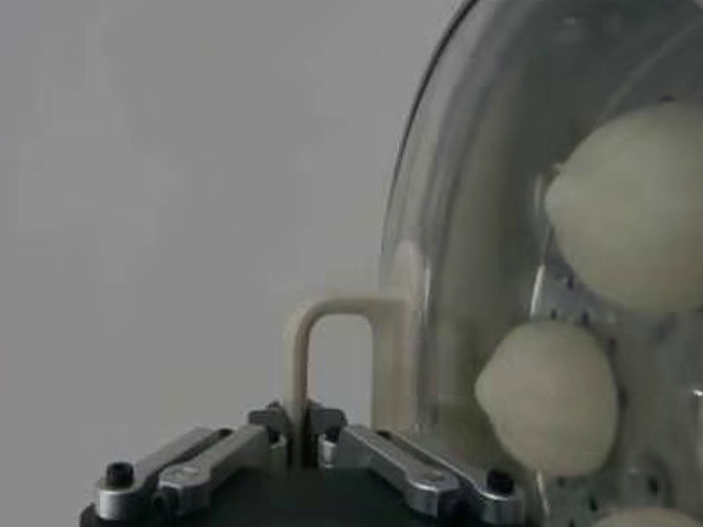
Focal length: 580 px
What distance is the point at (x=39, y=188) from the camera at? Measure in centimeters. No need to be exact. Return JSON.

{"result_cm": 49}

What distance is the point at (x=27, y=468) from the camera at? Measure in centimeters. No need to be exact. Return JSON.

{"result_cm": 49}

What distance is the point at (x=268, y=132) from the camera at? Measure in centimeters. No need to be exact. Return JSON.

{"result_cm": 52}

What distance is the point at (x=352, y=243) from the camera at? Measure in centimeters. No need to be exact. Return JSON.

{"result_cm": 53}

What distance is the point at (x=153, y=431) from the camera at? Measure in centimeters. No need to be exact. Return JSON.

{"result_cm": 50}

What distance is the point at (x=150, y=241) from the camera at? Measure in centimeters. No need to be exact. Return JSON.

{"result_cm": 50}

